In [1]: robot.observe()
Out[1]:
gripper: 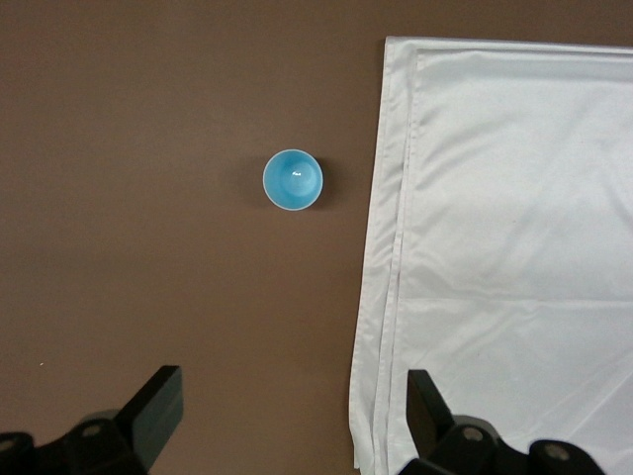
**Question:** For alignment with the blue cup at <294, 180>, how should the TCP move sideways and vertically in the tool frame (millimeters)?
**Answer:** 28 millimeters to the left and 117 millimeters up in the gripper frame.

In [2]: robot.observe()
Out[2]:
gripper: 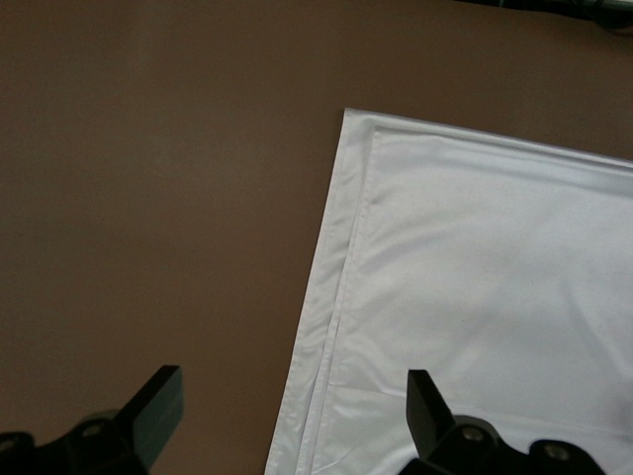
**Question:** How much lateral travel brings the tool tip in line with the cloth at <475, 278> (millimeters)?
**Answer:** Just about 215 millimeters to the right.

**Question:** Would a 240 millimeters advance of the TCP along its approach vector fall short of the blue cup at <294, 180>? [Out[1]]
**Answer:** yep

